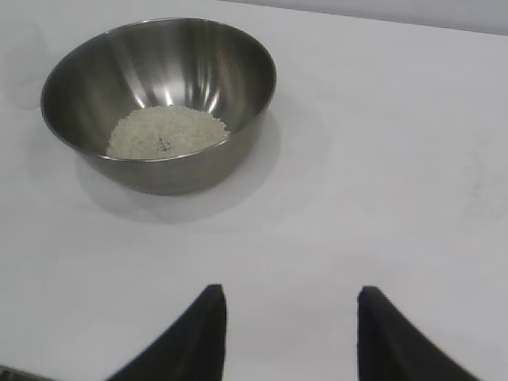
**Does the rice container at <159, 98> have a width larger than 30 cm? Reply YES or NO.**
NO

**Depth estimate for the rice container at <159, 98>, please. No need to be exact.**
40 cm

